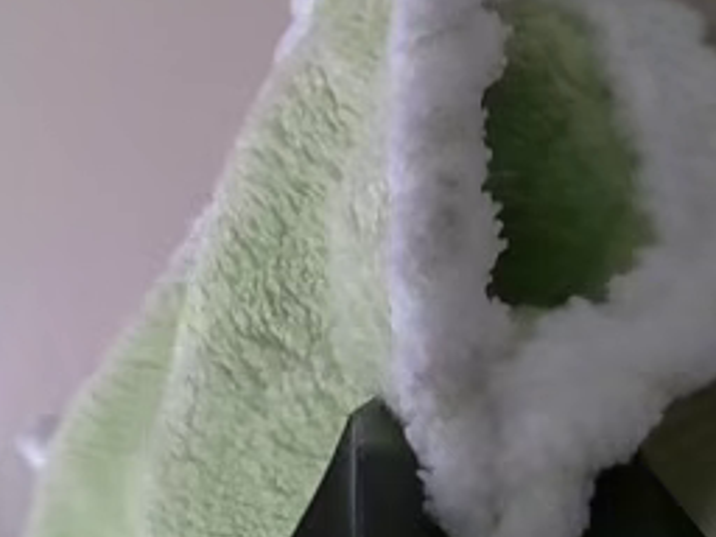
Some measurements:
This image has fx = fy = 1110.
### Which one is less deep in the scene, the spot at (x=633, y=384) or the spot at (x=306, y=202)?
spot at (x=633, y=384)

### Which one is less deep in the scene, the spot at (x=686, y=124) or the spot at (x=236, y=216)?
spot at (x=686, y=124)

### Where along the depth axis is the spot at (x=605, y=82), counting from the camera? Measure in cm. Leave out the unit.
9.3

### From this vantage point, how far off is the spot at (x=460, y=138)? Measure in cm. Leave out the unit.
8.0

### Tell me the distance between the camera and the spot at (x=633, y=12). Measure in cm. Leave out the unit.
9.6

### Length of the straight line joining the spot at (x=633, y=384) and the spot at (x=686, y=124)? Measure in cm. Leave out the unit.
2.5

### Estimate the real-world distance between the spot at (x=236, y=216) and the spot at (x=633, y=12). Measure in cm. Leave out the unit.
4.8

